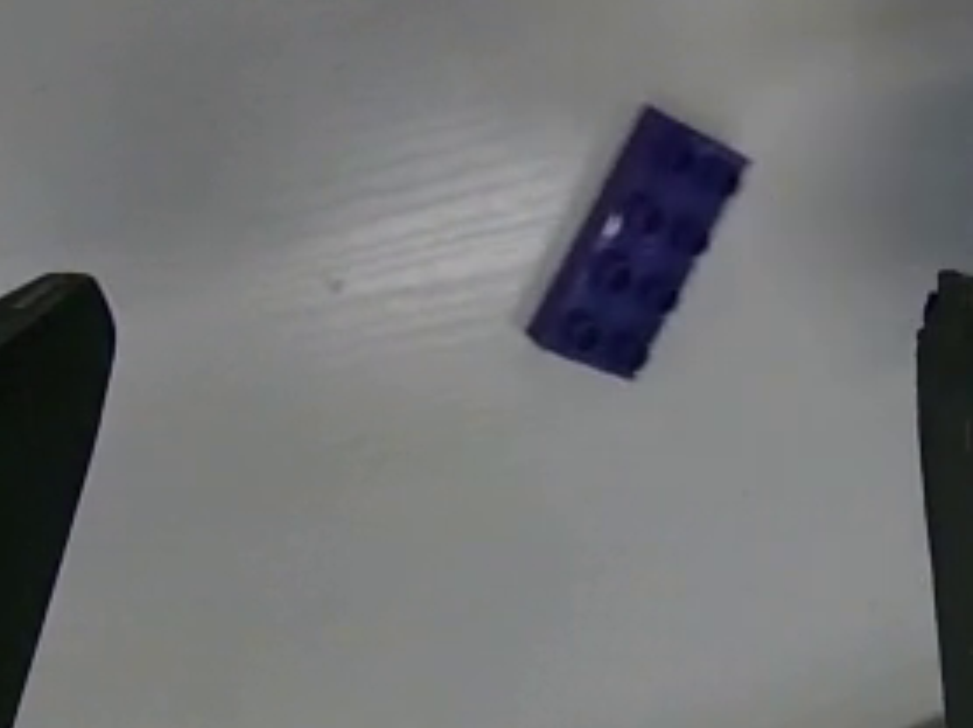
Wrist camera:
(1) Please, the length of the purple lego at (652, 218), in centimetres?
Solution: 6cm
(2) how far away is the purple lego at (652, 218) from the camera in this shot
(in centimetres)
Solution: 33cm
